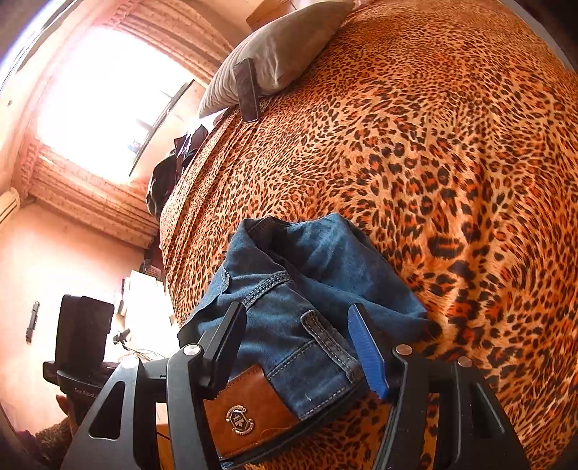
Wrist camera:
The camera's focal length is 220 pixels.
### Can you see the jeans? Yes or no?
yes

